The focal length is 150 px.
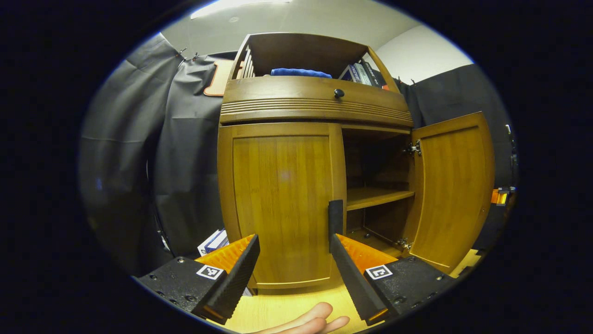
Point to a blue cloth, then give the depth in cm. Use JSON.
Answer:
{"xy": [301, 72], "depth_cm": 32.5}

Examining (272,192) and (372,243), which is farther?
(372,243)

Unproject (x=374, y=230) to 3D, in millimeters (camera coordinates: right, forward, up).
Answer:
(385, 600, -337)

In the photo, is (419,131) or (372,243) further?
(372,243)

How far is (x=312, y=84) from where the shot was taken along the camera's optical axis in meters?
0.308

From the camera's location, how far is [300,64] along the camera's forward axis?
0.589m

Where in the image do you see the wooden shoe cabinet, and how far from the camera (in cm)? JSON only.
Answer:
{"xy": [315, 99], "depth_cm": 30.3}

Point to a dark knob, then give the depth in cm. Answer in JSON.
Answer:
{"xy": [338, 92], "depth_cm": 29.3}

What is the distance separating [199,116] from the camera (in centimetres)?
53.5

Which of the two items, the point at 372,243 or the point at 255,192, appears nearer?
the point at 255,192

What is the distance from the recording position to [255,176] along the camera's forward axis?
28.1cm

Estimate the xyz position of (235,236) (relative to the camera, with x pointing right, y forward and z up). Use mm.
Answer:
(-129, 268, -161)

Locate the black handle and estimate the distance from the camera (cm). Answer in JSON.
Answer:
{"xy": [336, 218], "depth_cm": 27.1}

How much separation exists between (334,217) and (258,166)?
0.619 feet

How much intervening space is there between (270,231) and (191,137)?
55.9 cm

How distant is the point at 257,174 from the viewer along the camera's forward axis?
0.281 meters

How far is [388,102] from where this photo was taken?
333 millimetres

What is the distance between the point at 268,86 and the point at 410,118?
0.434 meters

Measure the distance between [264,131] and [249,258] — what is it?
25.1cm

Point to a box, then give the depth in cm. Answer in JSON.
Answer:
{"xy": [213, 241], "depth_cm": 33.3}

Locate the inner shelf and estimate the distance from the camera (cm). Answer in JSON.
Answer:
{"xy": [377, 197], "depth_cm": 37.7}

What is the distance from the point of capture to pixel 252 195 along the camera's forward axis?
0.914ft

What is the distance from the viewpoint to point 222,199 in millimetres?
267
